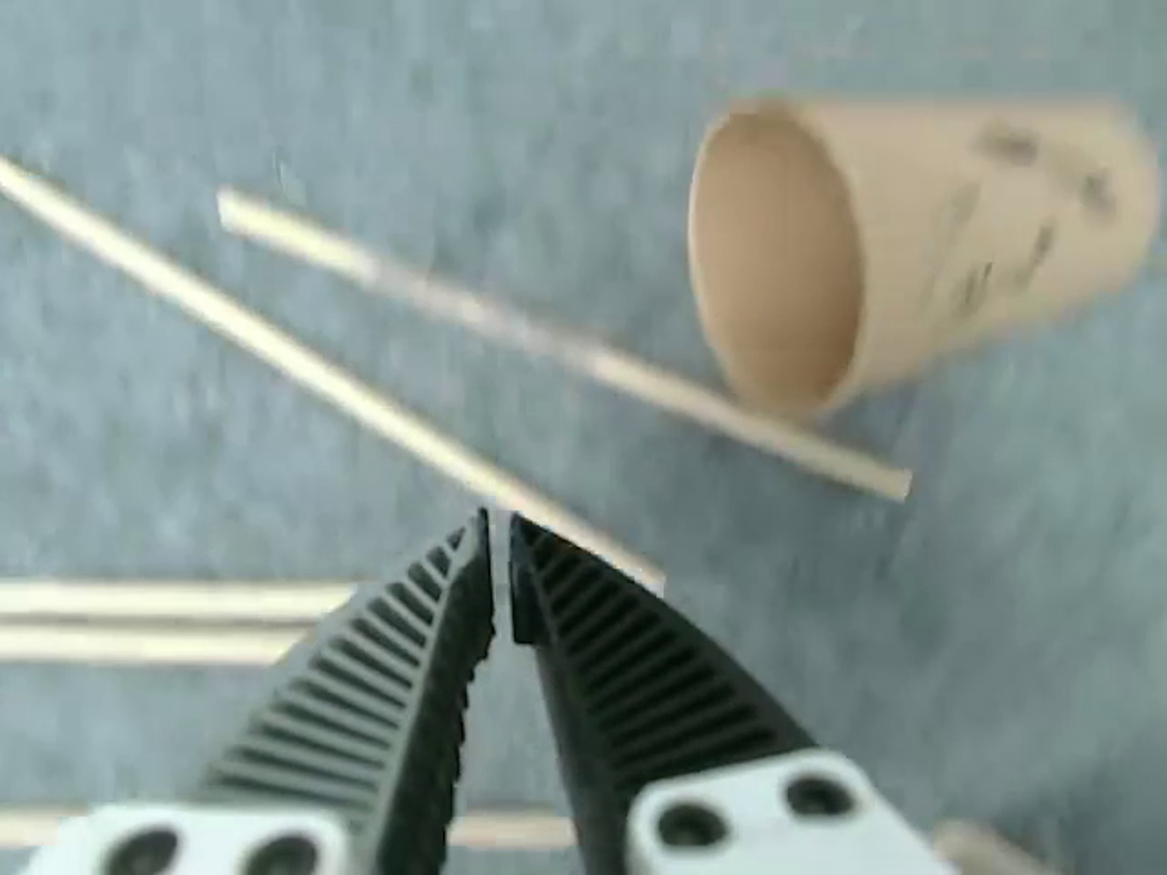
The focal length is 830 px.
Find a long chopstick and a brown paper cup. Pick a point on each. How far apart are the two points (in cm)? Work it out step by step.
Long chopstick: at (245, 217), depth ≈ 22.9 cm
Brown paper cup: at (832, 305), depth ≈ 22.5 cm
Offset in the image plane ≈ 16.2 cm
Depth offset = 22.9 - 22.5 = 0.4 cm
Straight-line distance = √(offset in the image plane² + depth offset²) = √(16.2² + 0.4²) = 16.2 cm
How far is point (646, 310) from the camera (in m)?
0.238
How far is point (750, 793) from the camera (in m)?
0.076
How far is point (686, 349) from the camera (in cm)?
24.0
